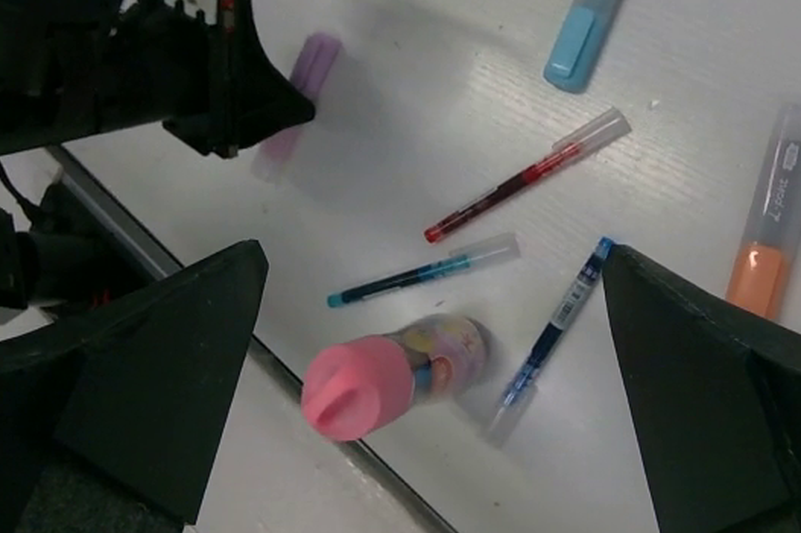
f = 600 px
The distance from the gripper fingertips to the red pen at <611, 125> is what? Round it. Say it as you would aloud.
twenty-two centimetres
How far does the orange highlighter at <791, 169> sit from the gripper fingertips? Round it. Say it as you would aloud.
twenty-three centimetres
